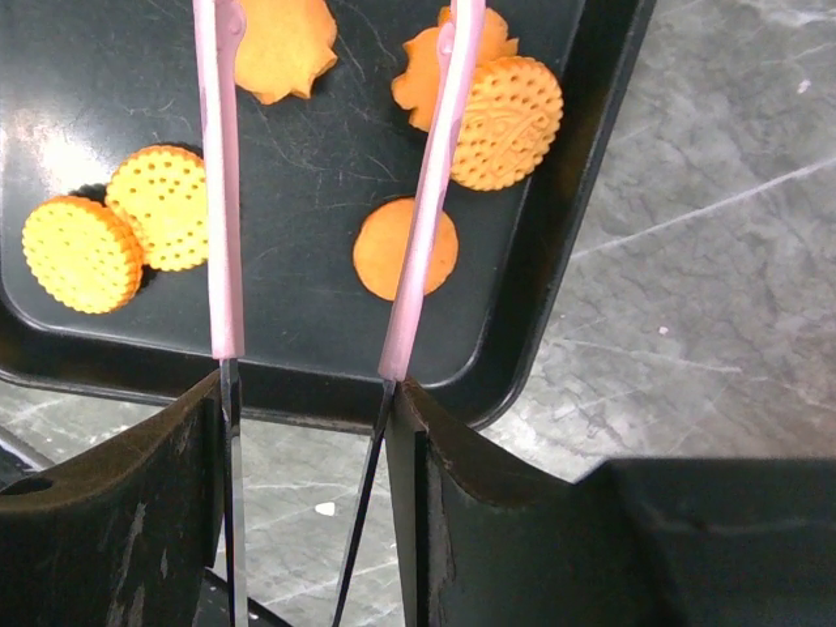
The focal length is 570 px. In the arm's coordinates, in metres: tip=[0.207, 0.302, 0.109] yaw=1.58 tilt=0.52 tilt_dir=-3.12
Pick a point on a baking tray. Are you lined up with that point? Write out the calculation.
Baking tray: pixel (52, 81)
Going straight down, the gripper lands at: (322, 275)
Error right in the picture ≈ -0.101 m
Error up in the picture ≈ 0.077 m
Picture right, in the arm's axes = (cos(yaw), sin(yaw)) = (cos(1.58), sin(1.58)) = (-0.009, 1.000)
Picture up, in the arm's axes = (-sin(yaw), cos(yaw)) = (-1.000, -0.009)
Move = error right · picture right + error up · picture up = -0.101 · (-0.009, 1.000) + 0.077 · (-1.000, -0.009) = (-0.076, -0.102) m
Target = tip + move = (0.207, 0.302) + (-0.076, -0.102) = (0.131, 0.200) m
Distance to move = √((-0.076)² + (-0.102)²) = 0.127 m
Lined up (within 0.02 m)? 0.127 ≥ 0.02, so no
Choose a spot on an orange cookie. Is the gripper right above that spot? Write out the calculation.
Orange cookie: pixel (514, 105)
Going straight down, the gripper lands at: (322, 275)
Error right in the picture ≈ 0.068 m
Error up in the picture ≈ 0.068 m
Picture right, in the arm's axes = (cos(yaw), sin(yaw)) = (cos(1.58), sin(1.58)) = (-0.009, 1.000)
Picture up, in the arm's axes = (-sin(yaw), cos(yaw)) = (-1.000, -0.009)
Move = error right · picture right + error up · picture up = 0.068 · (-0.009, 1.000) + 0.068 · (-1.000, -0.009) = (-0.069, 0.067) m
Target = tip + move = (0.207, 0.302) + (-0.069, 0.067) = (0.138, 0.369) m
Distance to move = √((-0.069)² + 0.067²) = 0.096 m
Lined up (within 0.02 m)? 0.096 ≥ 0.02, so no
